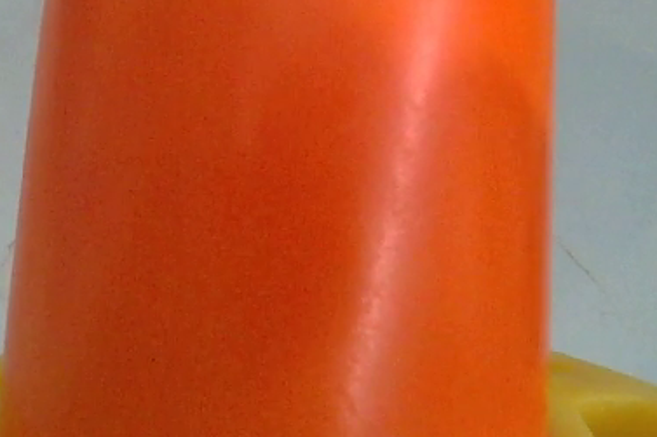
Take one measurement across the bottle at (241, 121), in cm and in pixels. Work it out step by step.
Real size ≈ 5.0 cm
Edge pixels: (31, 119), (552, 124)
Size in pixels = √((552 − 31)² + (124 − 119)²) = 521 px
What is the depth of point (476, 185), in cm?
5.8
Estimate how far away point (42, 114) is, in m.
0.07
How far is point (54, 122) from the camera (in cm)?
6.2
